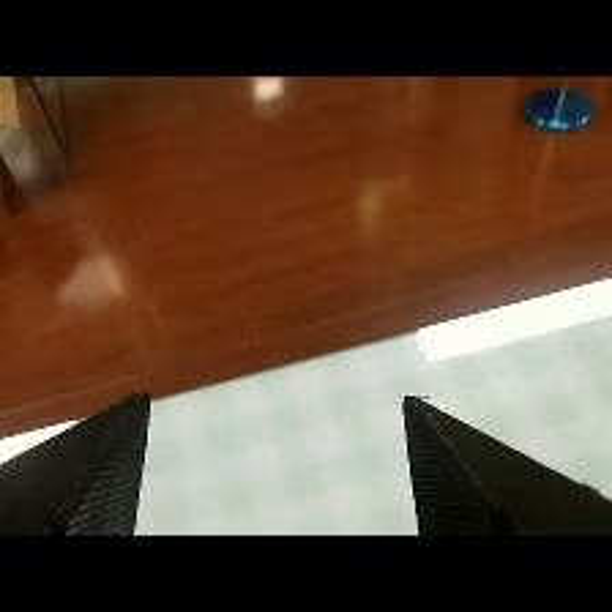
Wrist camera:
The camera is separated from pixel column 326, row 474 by 754 mm.
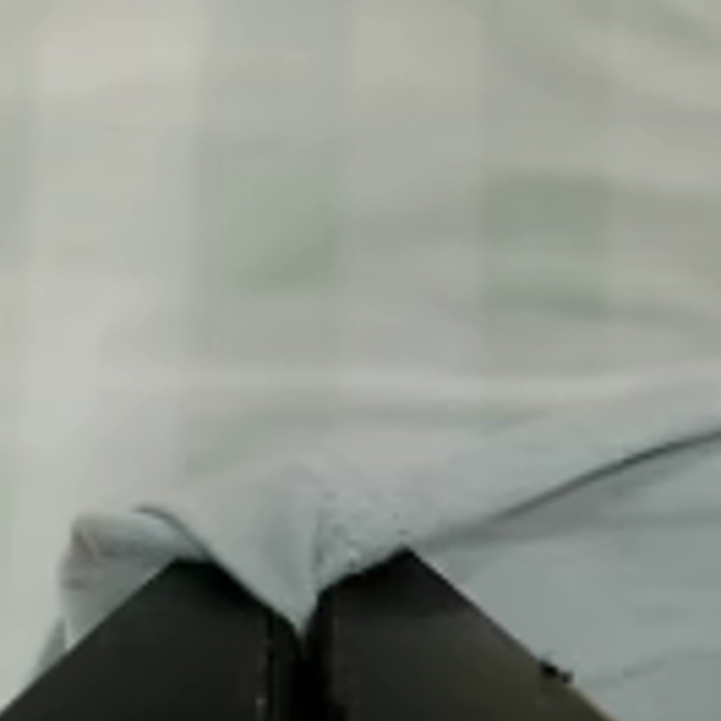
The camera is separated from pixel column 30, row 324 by 300 mm.
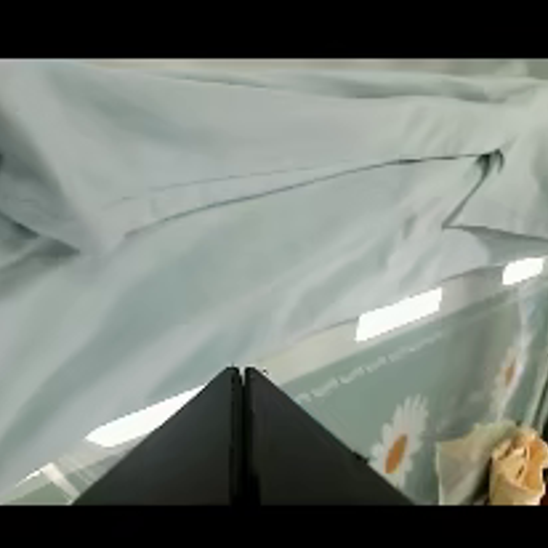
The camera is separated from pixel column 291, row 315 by 372 mm.
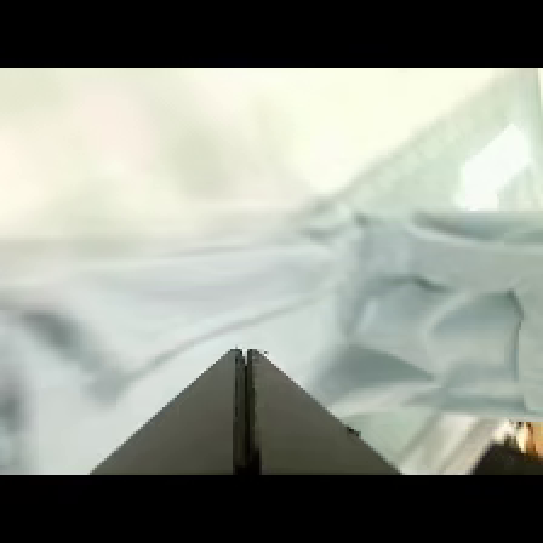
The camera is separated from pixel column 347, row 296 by 472 mm.
